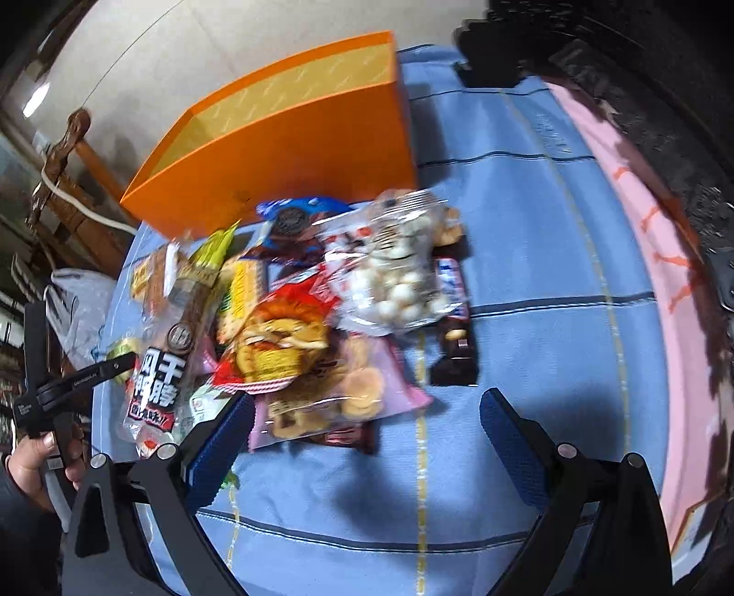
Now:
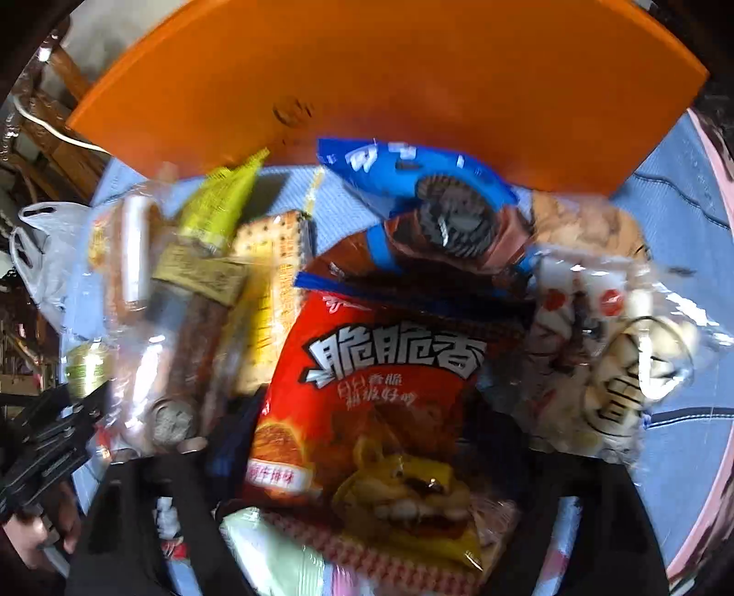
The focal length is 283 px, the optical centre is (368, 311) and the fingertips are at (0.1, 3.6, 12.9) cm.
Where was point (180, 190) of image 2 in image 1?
[195, 244]
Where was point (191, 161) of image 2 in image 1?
[200, 228]
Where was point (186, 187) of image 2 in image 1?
[199, 242]
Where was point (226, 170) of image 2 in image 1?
[220, 231]
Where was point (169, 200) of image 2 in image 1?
[189, 249]
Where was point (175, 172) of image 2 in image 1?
[189, 237]
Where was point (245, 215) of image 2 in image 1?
[230, 256]
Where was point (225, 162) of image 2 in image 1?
[218, 227]
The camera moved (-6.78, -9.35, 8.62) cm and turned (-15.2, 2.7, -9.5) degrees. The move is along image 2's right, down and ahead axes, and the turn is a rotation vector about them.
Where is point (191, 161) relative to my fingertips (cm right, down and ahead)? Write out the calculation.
Match in image 1: (200, 228)
Lens distortion: large, but it mostly cancels out here
With the camera's turn undone = (200, 228) rotated by (15.2, -2.7, 9.5) degrees = (181, 98)
Disparity in y = 98 - 161 = -63 px
Pixels from centre = 98 - 311 = -213 px
Depth = (focal length * move down - pixels from centre * move ahead) / disparity = (283 * (-9.35) - (-213) * 8.62) / (-63) = (-2646.05 - (-1836.06)) / (-63) = -809.99 / (-63) = 12.9 cm
Right of the camera: about -10.7 cm
Down from the camera: about -9.1 cm
Offset = (right, down, depth) - fingertips = (-10.7, -9.1, 12.9) - (0.1, 3.6, 12.9) = (-10.8, -12.7, 0.0) cm
Would closing now pinch that exact spot? no
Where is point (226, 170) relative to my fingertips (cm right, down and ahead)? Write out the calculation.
Match in image 1: (220, 231)
Lens distortion: too large to triangulate
Estimated depth: about 14.1 cm
Right of the camera: about -8.7 cm
Down from the camera: about -8.6 cm
Offset = (right, down, depth) - fingertips = (-8.7, -8.6, 14.1) - (0.1, 3.6, 12.9) = (-8.8, -12.2, 1.2) cm
Would closing now pinch that exact spot? no
